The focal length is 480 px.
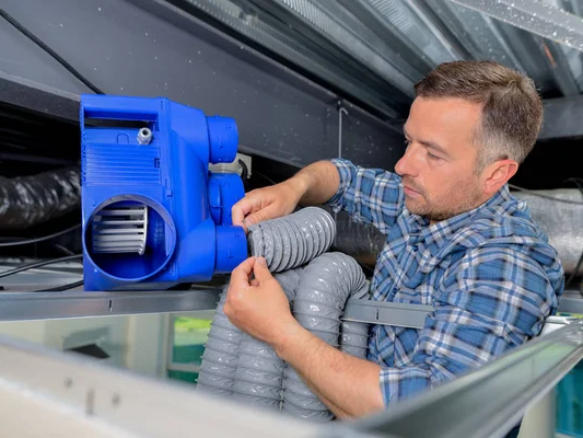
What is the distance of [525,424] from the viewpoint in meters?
1.30

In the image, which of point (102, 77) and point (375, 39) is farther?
point (375, 39)

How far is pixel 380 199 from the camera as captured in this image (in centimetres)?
130

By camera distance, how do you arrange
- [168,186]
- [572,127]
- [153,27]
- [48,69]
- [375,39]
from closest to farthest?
1. [168,186]
2. [48,69]
3. [153,27]
4. [375,39]
5. [572,127]

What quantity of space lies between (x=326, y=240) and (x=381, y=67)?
0.90 meters

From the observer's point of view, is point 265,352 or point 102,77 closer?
point 265,352

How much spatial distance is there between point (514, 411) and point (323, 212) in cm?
66

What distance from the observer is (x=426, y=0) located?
125 centimetres

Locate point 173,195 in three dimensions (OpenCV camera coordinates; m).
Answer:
(-0.21, -0.04, 0.85)

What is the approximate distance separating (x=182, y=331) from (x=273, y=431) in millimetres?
1265

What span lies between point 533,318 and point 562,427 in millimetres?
1552

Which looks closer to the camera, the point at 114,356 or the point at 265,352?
the point at 265,352

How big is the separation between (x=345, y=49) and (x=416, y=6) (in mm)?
278

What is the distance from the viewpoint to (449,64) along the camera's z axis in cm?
104

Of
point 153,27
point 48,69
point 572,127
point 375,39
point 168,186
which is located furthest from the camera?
point 572,127

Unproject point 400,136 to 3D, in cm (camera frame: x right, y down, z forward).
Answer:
(52, -39, 226)

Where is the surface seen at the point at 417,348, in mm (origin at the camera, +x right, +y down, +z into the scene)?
(214, 221, 813)

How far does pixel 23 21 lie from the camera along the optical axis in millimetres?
971

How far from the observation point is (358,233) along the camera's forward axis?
6.44 feet

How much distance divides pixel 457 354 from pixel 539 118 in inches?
24.5

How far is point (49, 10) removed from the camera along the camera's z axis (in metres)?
1.02

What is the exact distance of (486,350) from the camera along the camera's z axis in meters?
0.76

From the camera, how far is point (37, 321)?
0.84 m
